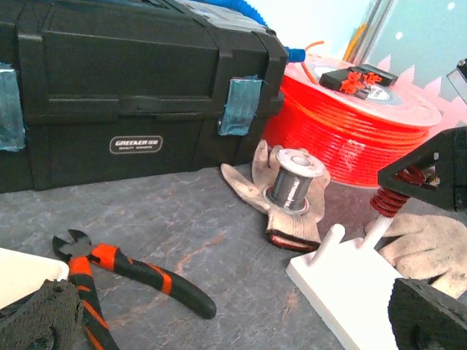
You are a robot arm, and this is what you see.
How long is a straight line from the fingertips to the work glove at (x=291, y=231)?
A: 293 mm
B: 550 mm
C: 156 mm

A

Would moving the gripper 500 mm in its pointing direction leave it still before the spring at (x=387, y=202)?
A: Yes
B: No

B

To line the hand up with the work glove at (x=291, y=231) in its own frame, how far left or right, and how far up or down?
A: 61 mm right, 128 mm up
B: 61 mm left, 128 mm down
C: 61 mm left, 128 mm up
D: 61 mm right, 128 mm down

D

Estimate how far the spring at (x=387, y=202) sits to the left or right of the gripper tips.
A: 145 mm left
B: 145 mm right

B

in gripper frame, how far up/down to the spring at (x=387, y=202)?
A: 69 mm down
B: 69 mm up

A

